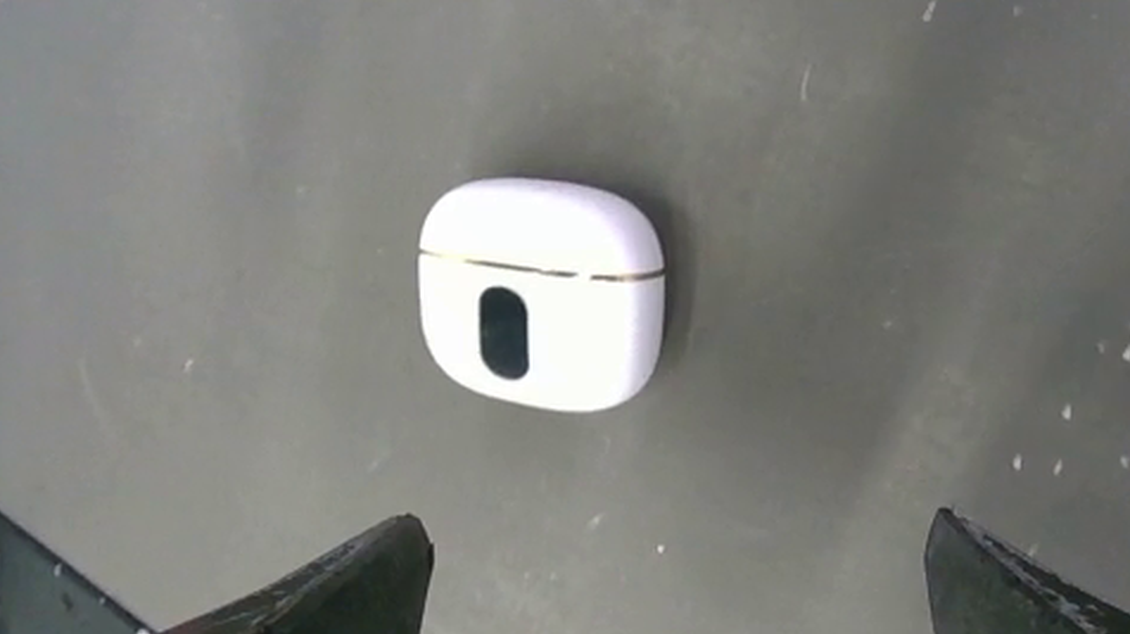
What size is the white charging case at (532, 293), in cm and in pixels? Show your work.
Physical size ≈ 5.0 cm
Edge pixels: (421, 284), (663, 305)
Apparent size = sqrt((663 - 421)^2 + (305 - 284)^2) = 243 px
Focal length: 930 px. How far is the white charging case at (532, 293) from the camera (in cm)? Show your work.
Depth = focal length * physical size / apparent size = 930 * 5.0 / 243 = 19.1 cm
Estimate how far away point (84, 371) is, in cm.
28.6
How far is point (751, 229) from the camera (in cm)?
17.9
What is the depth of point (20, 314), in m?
0.293
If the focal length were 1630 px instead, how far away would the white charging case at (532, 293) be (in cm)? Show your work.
Depth = focal length * physical size / apparent size = 1630 * 5.0 / 243 = 33.5 cm
